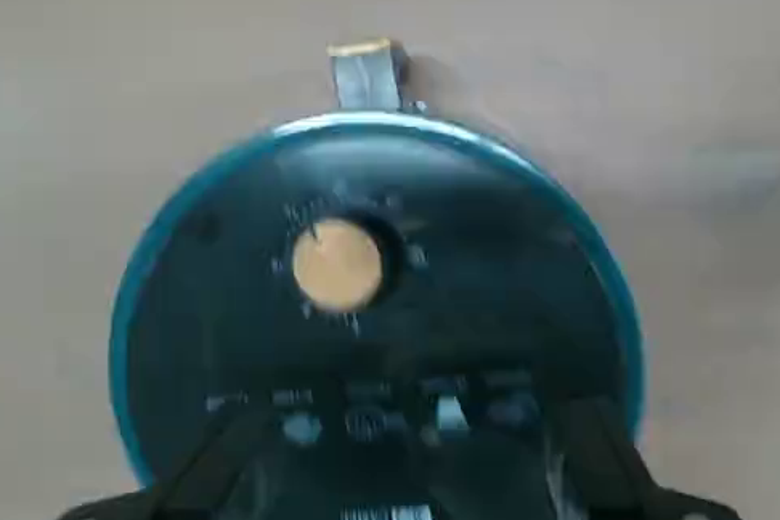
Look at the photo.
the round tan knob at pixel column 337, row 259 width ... 3.0 cm
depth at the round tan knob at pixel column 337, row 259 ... 21.0 cm
